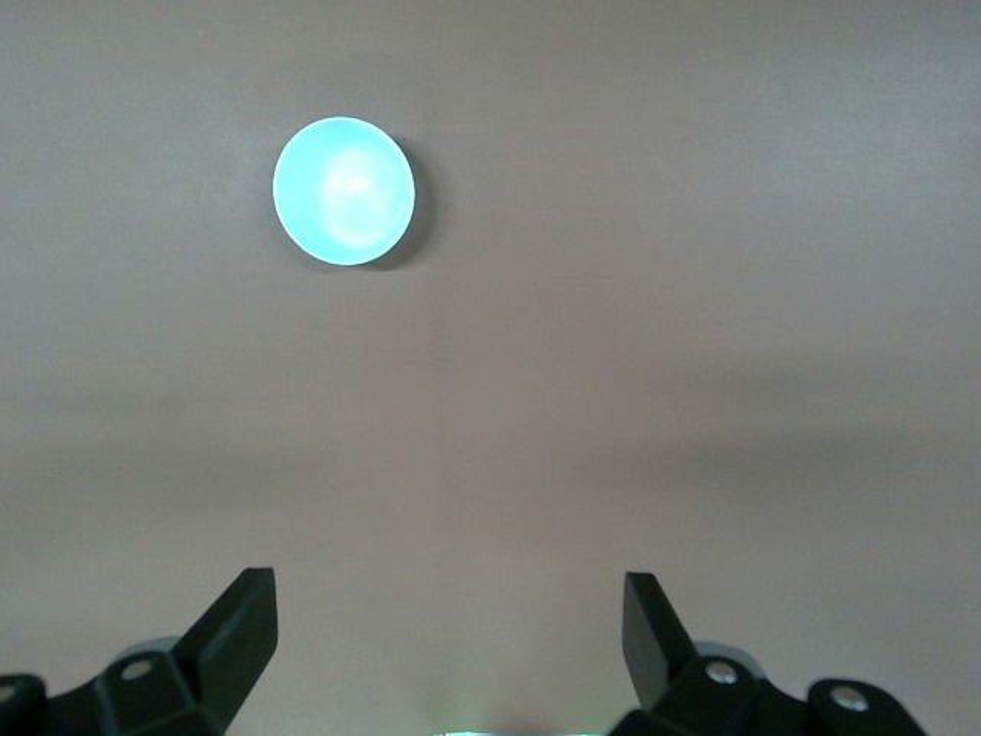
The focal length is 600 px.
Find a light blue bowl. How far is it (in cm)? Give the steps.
Pixel: (342, 180)
Edges: (344, 117), (344, 264)
Apparent size = 264 − 117 = 147 px
Actual size ≈ 12.1 cm
Distance from the camera = focal length × actual size / apparent size = 600 × 12.1 / 147 = 49.4 cm
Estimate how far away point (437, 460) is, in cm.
59.0
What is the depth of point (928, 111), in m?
0.509
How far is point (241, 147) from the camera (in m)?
0.533
